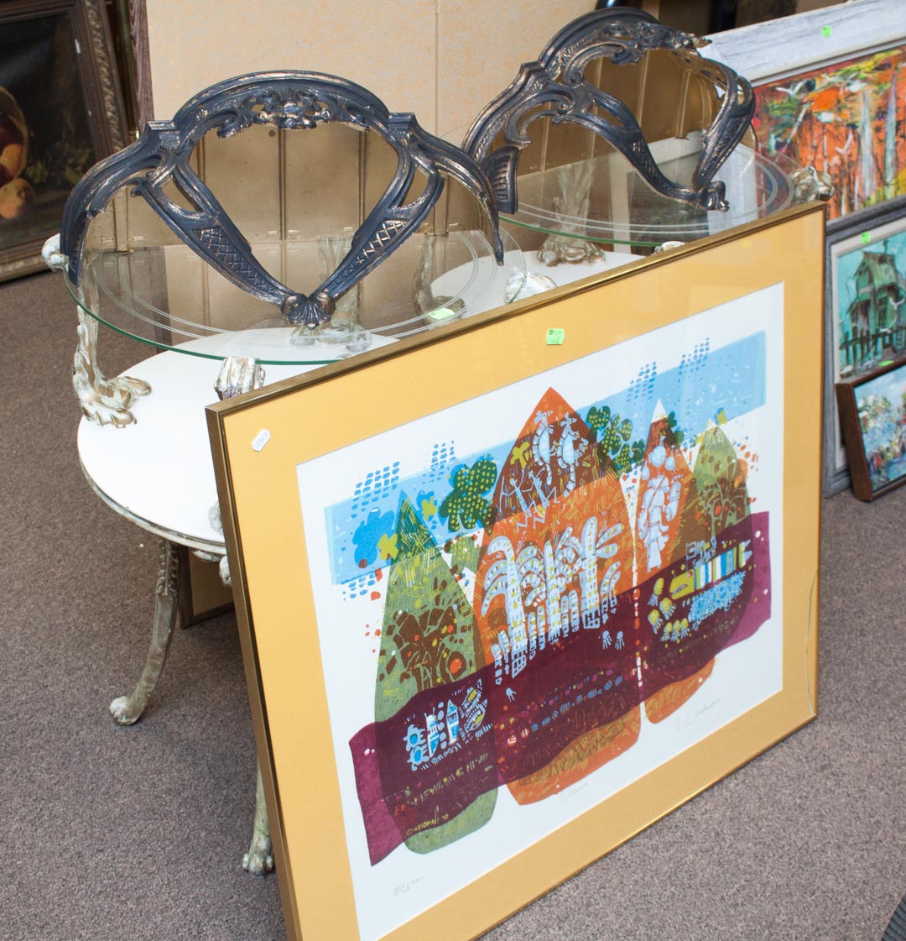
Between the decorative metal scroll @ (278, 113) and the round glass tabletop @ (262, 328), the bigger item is the round glass tabletop.
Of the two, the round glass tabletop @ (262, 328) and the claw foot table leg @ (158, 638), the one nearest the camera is the round glass tabletop.
